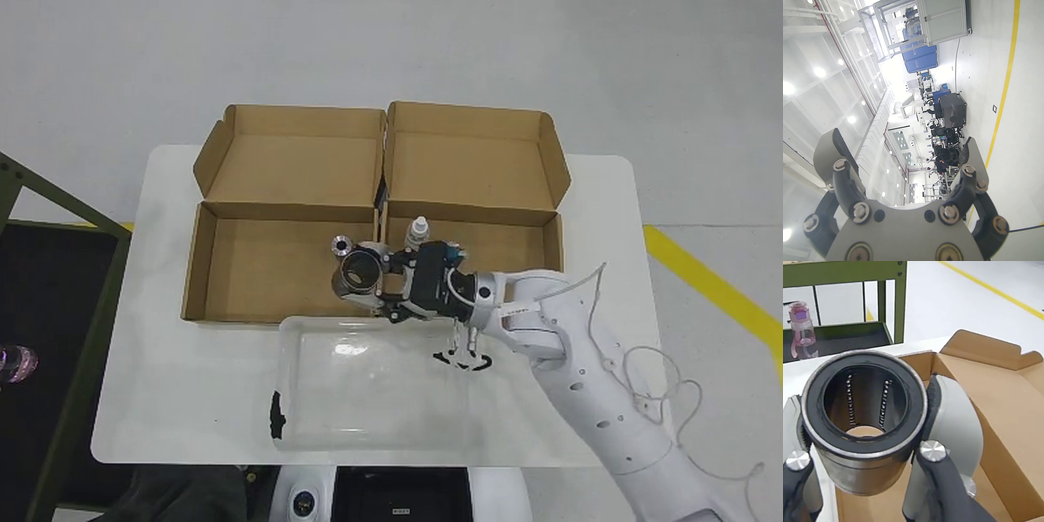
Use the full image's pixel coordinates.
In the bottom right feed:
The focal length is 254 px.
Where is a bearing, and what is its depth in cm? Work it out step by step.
Location: (865, 450)
Opposite edges: (815, 445), (925, 390)
Size in pixels = √((925 − 815)² + (445 − 390)²) = 123 px
Real size ≈ 5.0 cm
Depth = focal length × real size / size in pixels = 254 × 5.0 / 123 = 10.3 cm
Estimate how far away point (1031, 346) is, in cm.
169.9
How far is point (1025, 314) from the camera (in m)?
2.091
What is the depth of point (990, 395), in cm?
39.4
